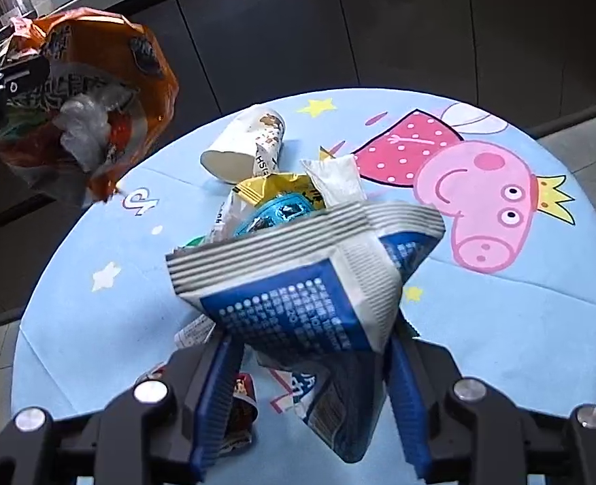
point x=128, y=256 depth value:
40.6 cm.
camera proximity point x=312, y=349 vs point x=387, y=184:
Point x=312, y=349.
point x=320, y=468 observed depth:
21.8 cm.
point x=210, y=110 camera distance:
93.6 cm.
